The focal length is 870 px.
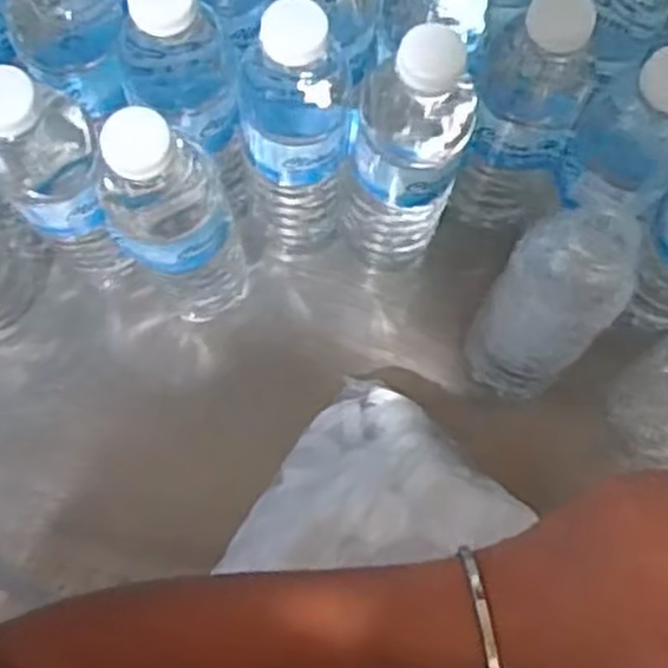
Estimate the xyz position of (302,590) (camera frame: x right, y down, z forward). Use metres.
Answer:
(-0.013, 0.107, 0.366)

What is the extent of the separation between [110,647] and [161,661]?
0.02 m

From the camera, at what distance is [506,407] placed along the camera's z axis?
1.844 ft

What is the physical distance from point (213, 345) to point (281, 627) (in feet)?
0.84

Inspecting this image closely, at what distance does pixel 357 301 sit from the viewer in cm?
59.4

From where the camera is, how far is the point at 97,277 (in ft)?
1.90

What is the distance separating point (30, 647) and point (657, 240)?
0.37 m

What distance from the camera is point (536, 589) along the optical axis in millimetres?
345

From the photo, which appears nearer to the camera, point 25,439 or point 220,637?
point 220,637

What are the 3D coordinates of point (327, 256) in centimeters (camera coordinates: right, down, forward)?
(-0.4, -5.3, 59.8)

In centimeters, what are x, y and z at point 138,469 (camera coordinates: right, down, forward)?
(-12.5, 8.6, 55.8)

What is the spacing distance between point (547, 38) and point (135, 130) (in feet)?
0.66

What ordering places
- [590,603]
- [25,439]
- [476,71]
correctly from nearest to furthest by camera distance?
[590,603], [476,71], [25,439]

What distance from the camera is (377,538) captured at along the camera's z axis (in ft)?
1.52

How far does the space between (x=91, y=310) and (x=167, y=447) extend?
10.4cm

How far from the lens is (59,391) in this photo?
561 mm

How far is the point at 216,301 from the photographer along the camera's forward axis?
57.9cm

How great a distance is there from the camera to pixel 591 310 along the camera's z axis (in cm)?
41.9

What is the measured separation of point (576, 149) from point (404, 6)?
125 millimetres

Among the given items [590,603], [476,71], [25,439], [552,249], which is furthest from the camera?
[25,439]

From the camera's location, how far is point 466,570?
367 mm

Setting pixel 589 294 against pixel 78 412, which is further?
pixel 78 412

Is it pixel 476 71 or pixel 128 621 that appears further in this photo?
pixel 476 71
